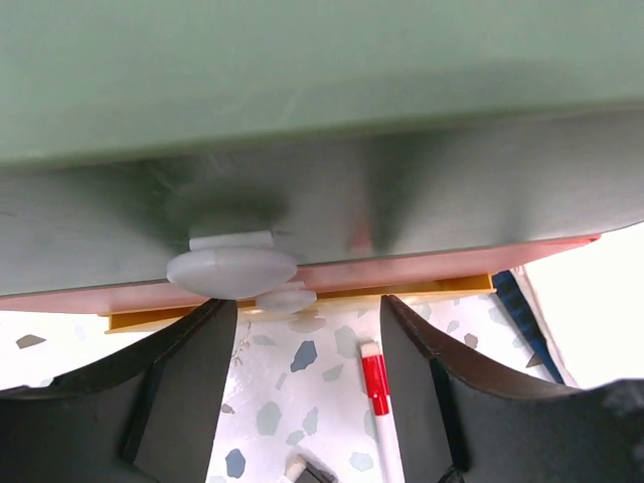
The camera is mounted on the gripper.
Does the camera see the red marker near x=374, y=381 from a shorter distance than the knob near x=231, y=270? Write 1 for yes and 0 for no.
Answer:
0
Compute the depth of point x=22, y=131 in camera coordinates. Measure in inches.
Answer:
1.7in or so.
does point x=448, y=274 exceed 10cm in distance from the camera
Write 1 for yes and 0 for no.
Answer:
1
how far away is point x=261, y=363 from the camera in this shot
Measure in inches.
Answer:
About 9.5in from the camera.
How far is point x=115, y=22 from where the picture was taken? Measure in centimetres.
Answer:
It's about 4.4cm away.
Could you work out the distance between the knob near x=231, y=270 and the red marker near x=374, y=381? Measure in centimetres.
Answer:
About 17.5cm, straight-line.
